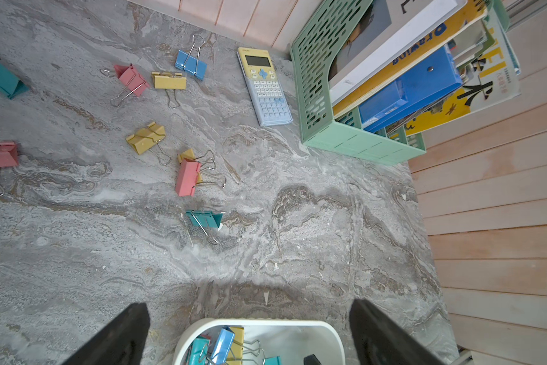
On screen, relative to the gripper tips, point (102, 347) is lower.
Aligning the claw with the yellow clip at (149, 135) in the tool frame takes 5.6 inches to the left and 0.4 inches up.
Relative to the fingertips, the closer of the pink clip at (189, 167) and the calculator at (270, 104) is the pink clip.
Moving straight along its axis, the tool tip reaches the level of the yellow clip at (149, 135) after 9.6 inches.
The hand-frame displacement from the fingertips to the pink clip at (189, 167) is 3.4 inches to the left, 1.1 inches down and 8.9 inches forward.
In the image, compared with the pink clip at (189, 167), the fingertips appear lower.
